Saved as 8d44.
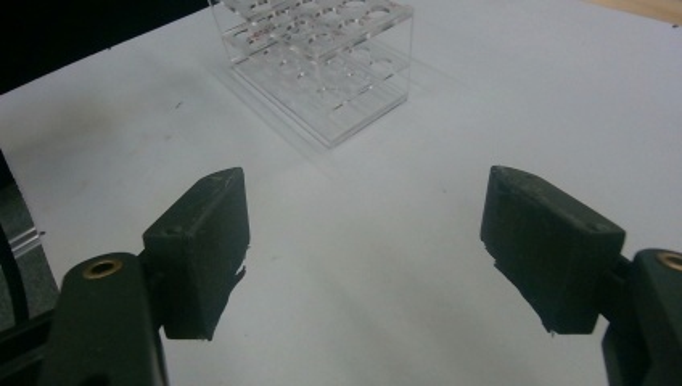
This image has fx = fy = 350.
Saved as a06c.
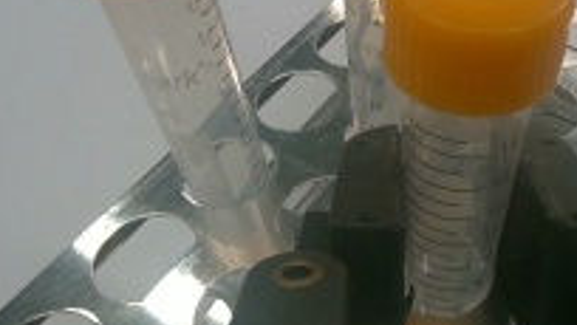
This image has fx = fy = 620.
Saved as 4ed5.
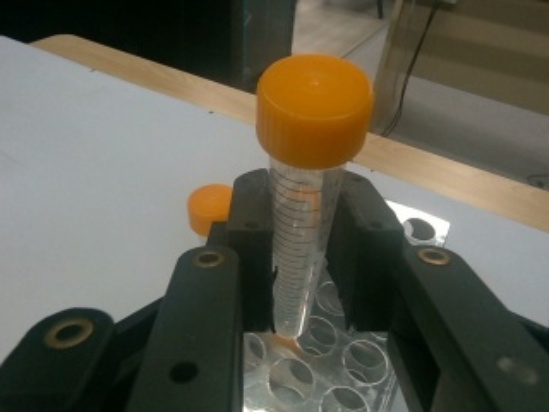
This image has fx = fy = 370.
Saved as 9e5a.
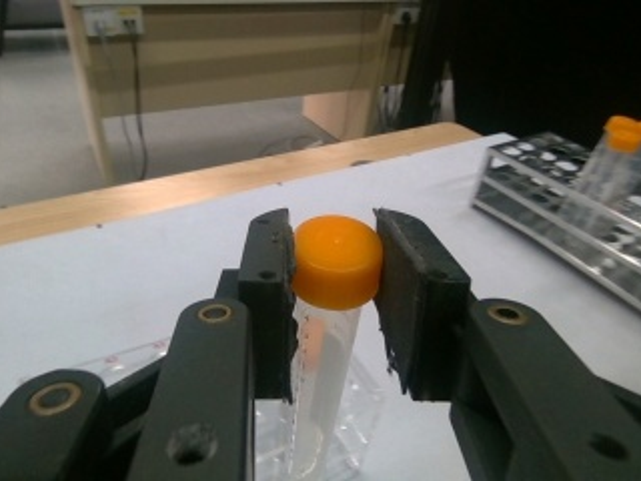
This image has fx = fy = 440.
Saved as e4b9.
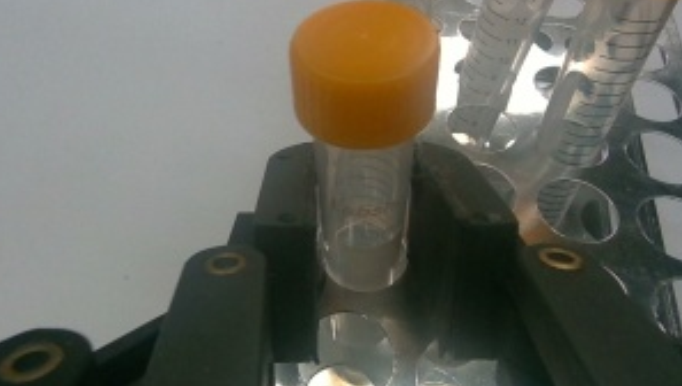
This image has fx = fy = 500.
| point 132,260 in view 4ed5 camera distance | 28.1 centimetres |
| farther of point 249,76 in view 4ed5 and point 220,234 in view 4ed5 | point 249,76 in view 4ed5 |
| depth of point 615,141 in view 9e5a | 36.4 centimetres |
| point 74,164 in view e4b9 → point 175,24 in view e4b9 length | 11.2 centimetres |
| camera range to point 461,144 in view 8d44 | 24.6 centimetres |
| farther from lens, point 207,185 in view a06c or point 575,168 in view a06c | point 207,185 in view a06c |
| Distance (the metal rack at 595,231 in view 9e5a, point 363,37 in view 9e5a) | 151.2 centimetres |
